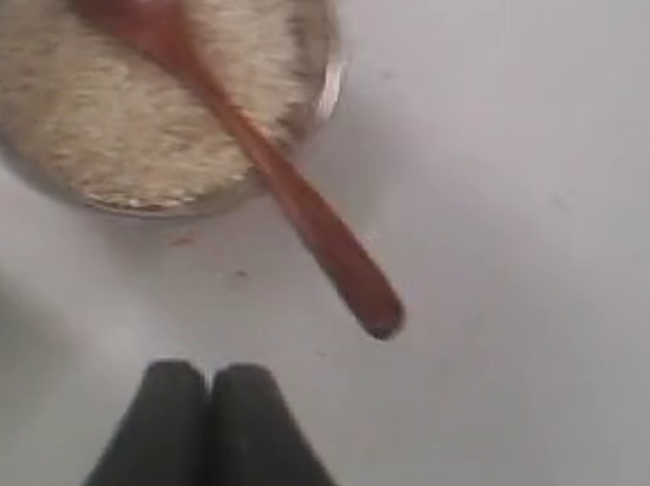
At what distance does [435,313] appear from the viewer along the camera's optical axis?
46.2cm

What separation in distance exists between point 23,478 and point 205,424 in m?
0.316

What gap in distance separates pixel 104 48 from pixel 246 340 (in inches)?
4.95

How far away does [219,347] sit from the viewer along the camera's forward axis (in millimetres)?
430

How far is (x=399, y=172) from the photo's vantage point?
47.2 cm

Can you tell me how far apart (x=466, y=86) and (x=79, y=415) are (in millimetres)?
218

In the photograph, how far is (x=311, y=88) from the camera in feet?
1.307

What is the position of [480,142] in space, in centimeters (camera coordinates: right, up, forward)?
(6.6, 4.3, 48.7)

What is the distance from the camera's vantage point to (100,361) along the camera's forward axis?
1.357 feet

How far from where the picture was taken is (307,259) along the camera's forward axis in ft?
1.474

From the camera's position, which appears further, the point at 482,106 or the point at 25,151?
the point at 482,106

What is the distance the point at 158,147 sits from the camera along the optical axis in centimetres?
39.5

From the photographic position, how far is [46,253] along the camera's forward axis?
1.365 feet

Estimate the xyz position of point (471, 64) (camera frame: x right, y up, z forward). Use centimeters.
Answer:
(6.4, 7.9, 49.4)

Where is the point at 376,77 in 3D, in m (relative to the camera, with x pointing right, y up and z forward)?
(0.022, 0.071, 0.478)

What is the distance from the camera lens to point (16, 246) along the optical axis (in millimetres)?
413

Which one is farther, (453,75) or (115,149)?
(453,75)

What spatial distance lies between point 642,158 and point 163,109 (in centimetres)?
22.6

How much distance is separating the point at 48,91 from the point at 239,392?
0.299 m

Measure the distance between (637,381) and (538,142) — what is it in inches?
4.25
